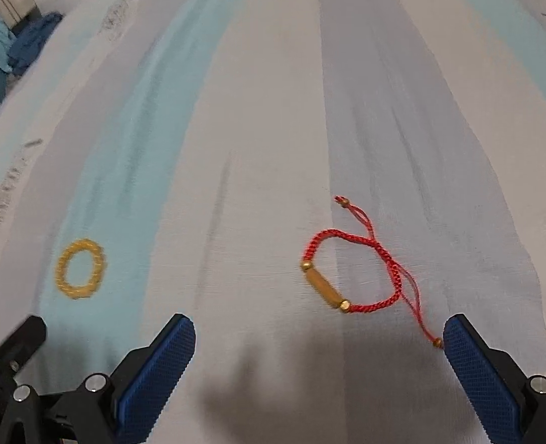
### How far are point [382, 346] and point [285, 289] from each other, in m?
0.073 m

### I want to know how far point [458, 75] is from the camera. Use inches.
10.9 in

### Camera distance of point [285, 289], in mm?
203 mm

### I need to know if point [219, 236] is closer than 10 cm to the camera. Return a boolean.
False

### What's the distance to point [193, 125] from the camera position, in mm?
313 mm

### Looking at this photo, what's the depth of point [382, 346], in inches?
6.7 in

